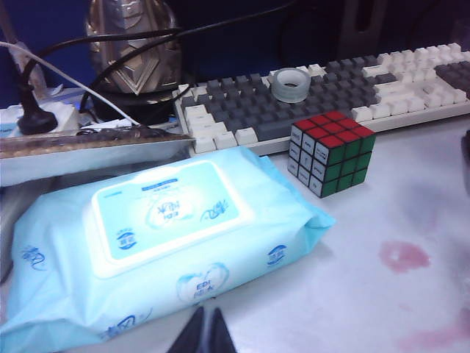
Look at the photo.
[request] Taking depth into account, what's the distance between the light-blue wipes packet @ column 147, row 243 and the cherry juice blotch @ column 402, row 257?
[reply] roughly 194 mm
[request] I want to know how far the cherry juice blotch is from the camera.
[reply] roughly 263 mm
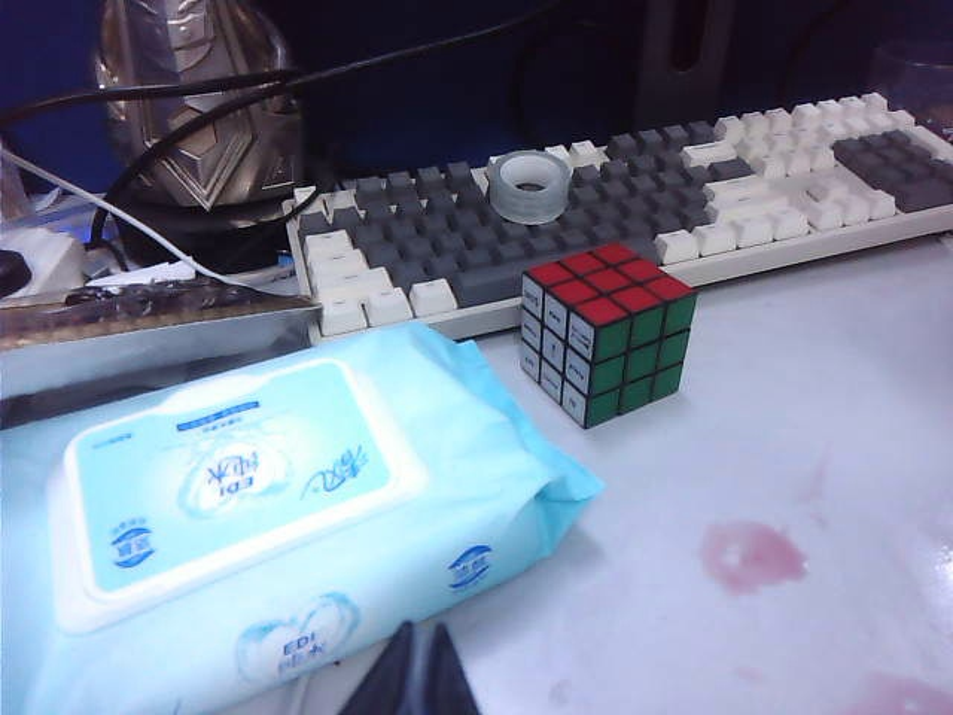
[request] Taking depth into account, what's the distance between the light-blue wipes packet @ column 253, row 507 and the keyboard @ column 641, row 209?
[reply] roughly 283 mm
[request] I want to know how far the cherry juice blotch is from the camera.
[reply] roughly 254 mm
